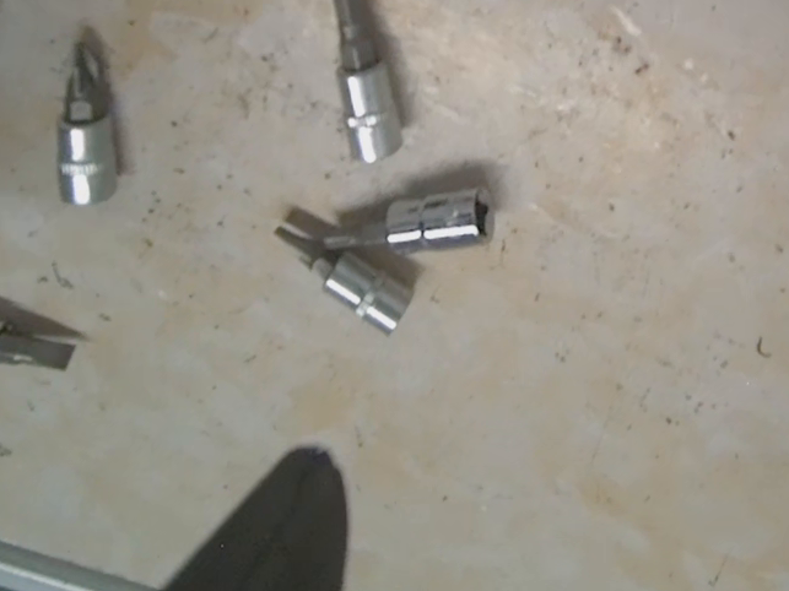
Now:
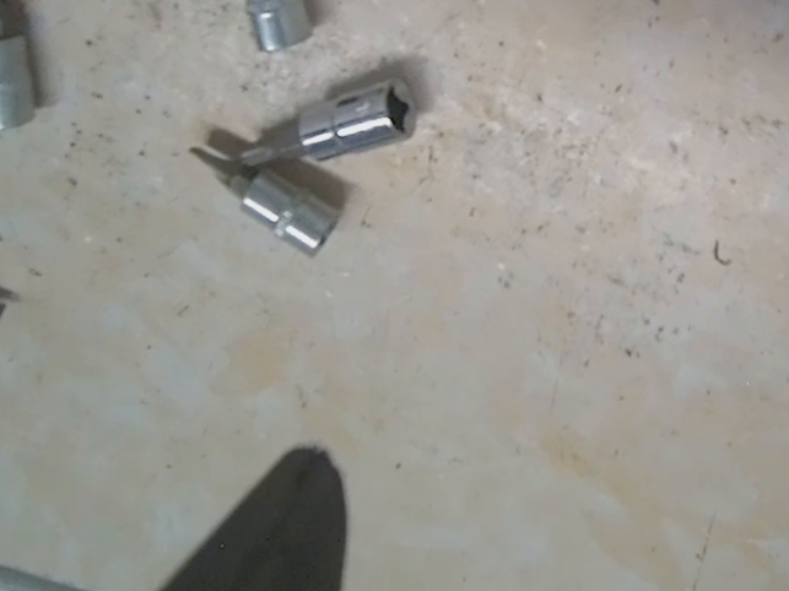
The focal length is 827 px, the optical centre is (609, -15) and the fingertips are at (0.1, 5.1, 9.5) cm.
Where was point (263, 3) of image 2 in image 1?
[364, 118]
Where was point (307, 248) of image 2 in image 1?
[386, 327]
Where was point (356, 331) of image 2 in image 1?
[416, 388]
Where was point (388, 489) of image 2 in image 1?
[433, 516]
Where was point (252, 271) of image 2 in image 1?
[321, 331]
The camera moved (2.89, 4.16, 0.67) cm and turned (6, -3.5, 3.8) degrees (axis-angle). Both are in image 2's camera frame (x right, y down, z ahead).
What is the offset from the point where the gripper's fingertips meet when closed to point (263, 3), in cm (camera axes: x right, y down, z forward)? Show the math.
Same point in image 1: (364, 118)
Lens distortion: small
Without the rotation = (364, 118) rotated by (-6, 3.5, -3.8) degrees = (425, 220)
Shift in y = 220 - 3 = 217 px
Pixels from centre = 220 - (-15) = 235 px
Depth = (focal length * move down - pixels from centre * move ahead) / shift = (827 * 4.16 - 235 * 0.67) / 217 = (3440.32 - 157.45) / 217 = 3282.87 / 217 = 15.1 cm
Right of the camera = (x - centre x) * depth / focal length = (263 - 609) * 15.1 / 827 = -6.3 cm
Down from the camera = (y - centre y) * depth / focal length = (3 - (-15)) * 15.1 / 827 = 0.3 cm
From the fingertips = (right, down, depth) - fingertips = (-6.3, 0.3, 15.1) - (0.1, 5.1, 9.5) = (-6.4, -4.8, 5.6) cm
Would closing now pinch that exact spot? no
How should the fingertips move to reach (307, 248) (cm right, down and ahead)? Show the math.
Same point in image 1: (386, 327)
Lens distortion: small
Without the rotation = (386, 327) rotated by (-6, 3.5, -3.8) degrees = (456, 441)
Shift in y = 441 - 248 = 193 px
Pixels from centre = 441 - (-15) = 456 px
Depth = (focal length * move down - pixels from centre * move ahead) / shift = (827 * 4.16 - 456 * 0.67) / 193 = (3440.32 - 305.52) / 193 = 3134.8 / 193 = 16.2 cm
Right of the camera: about -5.9 cm
Down from the camera: about 4.8 cm
From the fingertips = (right, down, depth) - fingertips = (-5.9, 4.8, 16.2) - (0.1, 5.1, 9.5) = (-6.0, -0.3, 6.7) cm
Would closing now pinch that exact spot? no
